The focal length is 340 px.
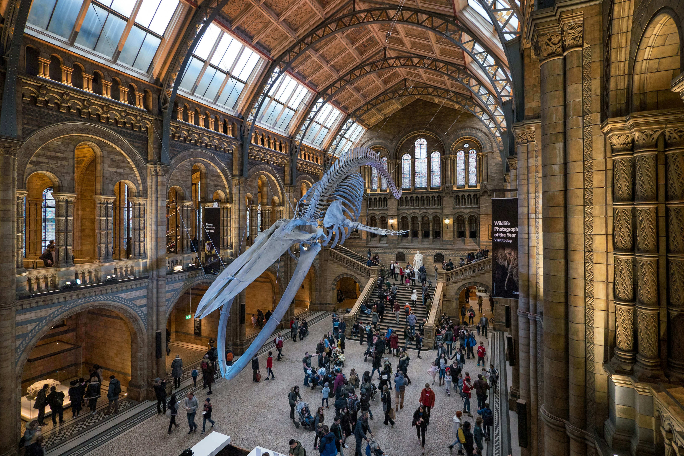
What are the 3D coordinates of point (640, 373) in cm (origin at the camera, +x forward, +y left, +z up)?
(369, -324, -158)

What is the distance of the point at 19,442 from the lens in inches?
352

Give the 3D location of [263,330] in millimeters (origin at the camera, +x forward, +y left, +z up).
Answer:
(7438, 1714, -2237)

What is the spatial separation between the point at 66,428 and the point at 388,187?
23789mm

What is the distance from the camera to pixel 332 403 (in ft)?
37.2

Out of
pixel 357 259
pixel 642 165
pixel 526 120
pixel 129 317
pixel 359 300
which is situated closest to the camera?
pixel 642 165

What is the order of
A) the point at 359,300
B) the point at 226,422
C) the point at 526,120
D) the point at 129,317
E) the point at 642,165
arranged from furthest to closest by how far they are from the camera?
the point at 359,300 > the point at 129,317 > the point at 226,422 > the point at 526,120 > the point at 642,165

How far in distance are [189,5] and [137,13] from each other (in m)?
1.87

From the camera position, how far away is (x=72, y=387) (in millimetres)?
10992

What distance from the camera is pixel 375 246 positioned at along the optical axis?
1113 inches

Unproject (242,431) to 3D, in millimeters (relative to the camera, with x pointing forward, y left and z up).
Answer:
(9789, 2877, -5876)

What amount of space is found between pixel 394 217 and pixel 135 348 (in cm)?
2071

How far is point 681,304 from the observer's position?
3.51 meters

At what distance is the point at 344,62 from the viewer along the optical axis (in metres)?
19.9

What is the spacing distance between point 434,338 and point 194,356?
476 inches

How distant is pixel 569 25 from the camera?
4410 millimetres

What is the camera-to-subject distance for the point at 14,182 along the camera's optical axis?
919 centimetres

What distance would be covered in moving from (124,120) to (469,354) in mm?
16754

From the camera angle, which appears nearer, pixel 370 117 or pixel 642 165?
pixel 642 165

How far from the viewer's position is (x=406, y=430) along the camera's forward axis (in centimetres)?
973

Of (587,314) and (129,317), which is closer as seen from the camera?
(587,314)

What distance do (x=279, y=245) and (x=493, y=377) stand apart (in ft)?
28.2

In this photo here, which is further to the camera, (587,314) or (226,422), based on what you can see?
(226,422)
